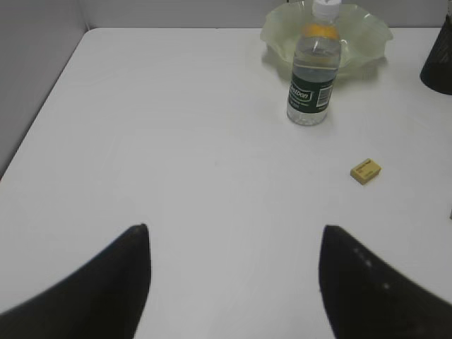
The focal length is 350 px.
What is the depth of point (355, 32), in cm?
63.0
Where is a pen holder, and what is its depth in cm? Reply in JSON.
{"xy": [436, 70], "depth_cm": 54.1}
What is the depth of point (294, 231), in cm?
38.9
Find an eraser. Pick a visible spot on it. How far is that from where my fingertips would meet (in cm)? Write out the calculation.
Where the fingertips would meet: pixel (232, 249), depth: about 12.0 cm
Eraser: pixel (368, 169), depth: about 43.4 cm
Forward = object depth - fingertip depth = 43.4 - 12.0 = 31.4 cm
Right of the fingertips: about 17.5 cm
Down from the fingertips: about -1.6 cm
Distance = sqrt(forward^2 + right^2 + down^2) = sqrt(31.4^2 + 17.5^2 + (-1.6)^2) = 36.0 cm
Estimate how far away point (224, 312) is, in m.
0.333
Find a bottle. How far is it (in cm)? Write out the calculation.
Position in the image: (318, 52)
Opposite edges: (293, 58), (338, 65)
Span in the image = sqrt((338 - 293)^2 + (65 - 58)^2) = 46 px
Real span: about 5.6 cm
Distance = focal length * real span / span in the image = 350 * 5.6 / 46 = 42.6 cm
